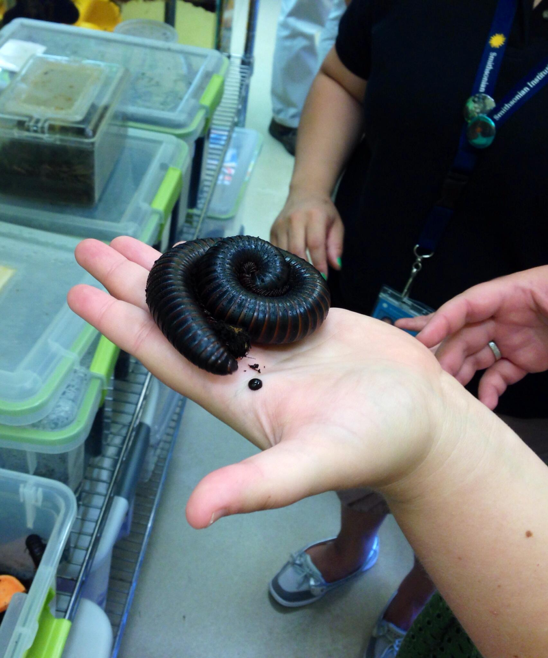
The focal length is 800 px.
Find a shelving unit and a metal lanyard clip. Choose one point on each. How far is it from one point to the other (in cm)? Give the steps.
Shelving unit: at (135, 396), depth ≈ 91.7 cm
Metal lanyard clip: at (415, 269), depth ≈ 83.3 cm
Difference across the image ≈ 33.6 cm
Depth difference = 91.7 − 83.3 = 8.4 cm
Distance = √(difference across the image² + depth difference²) = √(33.6² + 8.4²) = 34.6 cm
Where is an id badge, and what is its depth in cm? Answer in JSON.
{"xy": [397, 307], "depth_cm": 85.5}
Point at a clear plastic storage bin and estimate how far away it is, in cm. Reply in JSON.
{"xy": [232, 183], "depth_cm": 128.7}
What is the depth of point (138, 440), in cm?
89.1
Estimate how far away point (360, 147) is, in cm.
93.8
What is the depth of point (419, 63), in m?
0.77
